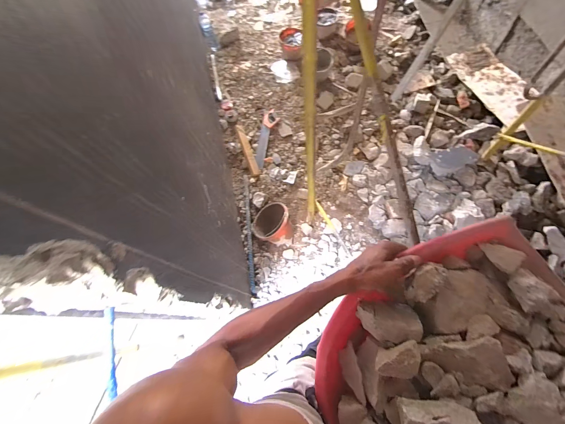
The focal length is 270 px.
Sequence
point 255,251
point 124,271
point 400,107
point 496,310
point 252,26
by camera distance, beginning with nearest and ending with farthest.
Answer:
point 496,310 → point 124,271 → point 255,251 → point 400,107 → point 252,26

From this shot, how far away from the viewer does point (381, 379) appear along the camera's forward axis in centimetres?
44.1

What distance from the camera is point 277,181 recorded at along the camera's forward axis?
5.999 ft

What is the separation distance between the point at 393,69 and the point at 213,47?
144.1 centimetres

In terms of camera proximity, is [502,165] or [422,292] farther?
[502,165]

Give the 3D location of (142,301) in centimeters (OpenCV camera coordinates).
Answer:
(-39.0, 25.0, 75.7)

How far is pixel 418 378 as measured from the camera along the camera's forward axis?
1.416 feet

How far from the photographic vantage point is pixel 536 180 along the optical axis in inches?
63.07

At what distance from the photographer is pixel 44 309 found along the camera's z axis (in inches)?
19.20

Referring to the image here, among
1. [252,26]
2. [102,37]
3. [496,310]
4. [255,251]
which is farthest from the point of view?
[252,26]

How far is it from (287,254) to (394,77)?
1.545m

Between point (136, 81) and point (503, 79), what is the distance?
87.80 inches

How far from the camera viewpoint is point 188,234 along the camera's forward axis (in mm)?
931

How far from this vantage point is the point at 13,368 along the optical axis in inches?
24.30

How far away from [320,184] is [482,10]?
1.733 meters

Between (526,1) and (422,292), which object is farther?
(526,1)

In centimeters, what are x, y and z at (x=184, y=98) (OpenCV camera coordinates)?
(-45.0, -52.1, 124.0)

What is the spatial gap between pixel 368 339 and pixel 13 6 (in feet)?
2.674

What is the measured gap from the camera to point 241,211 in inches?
67.73

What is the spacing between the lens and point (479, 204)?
1.602m

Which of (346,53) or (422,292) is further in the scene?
(346,53)

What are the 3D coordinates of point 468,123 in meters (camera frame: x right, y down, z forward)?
(1.241, -0.587, 1.807)

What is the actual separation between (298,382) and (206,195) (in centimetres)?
86.6
